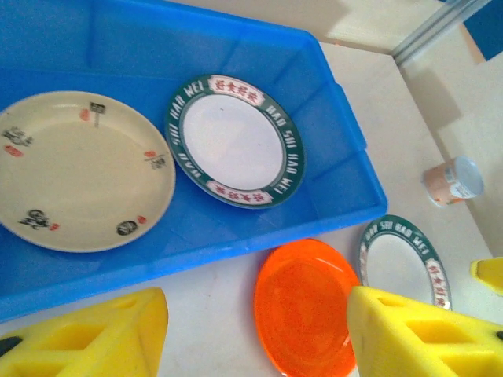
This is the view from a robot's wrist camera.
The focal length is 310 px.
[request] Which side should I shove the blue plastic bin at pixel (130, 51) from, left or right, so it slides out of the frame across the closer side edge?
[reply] right
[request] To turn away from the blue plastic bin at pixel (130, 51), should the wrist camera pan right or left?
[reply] right
